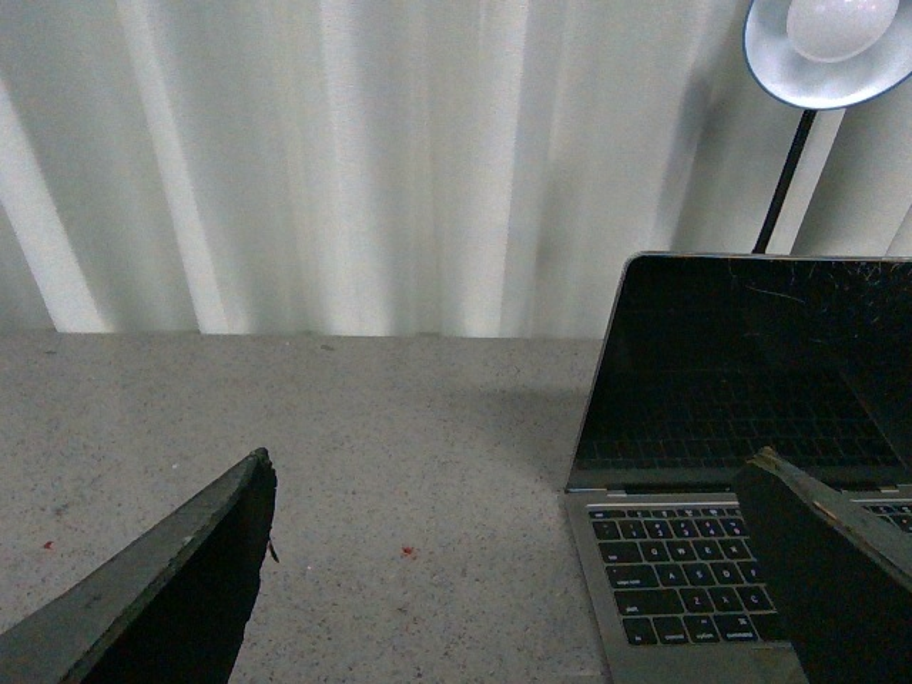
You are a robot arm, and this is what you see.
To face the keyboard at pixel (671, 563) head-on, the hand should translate 135 mm right and 241 mm down.
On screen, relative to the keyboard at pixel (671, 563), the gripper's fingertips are higher.
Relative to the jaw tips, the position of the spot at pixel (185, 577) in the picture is lower.
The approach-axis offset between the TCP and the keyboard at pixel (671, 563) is 177 mm.
